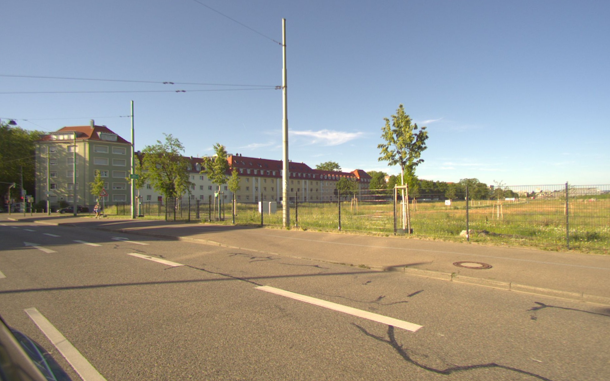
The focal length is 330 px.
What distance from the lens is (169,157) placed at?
228 feet

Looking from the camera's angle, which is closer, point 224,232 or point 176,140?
point 224,232

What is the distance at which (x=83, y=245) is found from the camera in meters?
12.4

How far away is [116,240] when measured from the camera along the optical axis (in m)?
14.5

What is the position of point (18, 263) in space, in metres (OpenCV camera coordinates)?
(-7.31, 1.81, 8.46)

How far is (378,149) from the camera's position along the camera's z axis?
1424 centimetres

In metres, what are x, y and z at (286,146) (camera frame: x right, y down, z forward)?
(-0.91, -2.08, 16.27)

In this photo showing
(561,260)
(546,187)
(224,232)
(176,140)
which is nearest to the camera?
(561,260)

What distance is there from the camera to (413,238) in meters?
11.6

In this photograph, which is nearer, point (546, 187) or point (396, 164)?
point (546, 187)

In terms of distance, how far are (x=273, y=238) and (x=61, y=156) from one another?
8796 centimetres

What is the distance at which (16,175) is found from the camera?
79416mm

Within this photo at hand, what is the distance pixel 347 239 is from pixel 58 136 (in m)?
92.0

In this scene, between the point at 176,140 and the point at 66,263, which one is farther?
the point at 176,140

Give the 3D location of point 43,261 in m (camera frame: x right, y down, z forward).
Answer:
(-6.74, 1.78, 8.53)

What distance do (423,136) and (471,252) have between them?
620 centimetres

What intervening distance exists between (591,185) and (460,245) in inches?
139

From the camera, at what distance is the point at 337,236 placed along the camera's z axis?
43.0 ft

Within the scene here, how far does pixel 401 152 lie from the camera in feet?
46.4

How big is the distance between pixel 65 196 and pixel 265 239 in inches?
3397

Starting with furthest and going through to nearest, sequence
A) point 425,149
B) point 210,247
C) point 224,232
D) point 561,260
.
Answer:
point 224,232
point 425,149
point 210,247
point 561,260

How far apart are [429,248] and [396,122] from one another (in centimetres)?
611

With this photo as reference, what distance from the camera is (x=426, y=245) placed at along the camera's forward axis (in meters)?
10.4
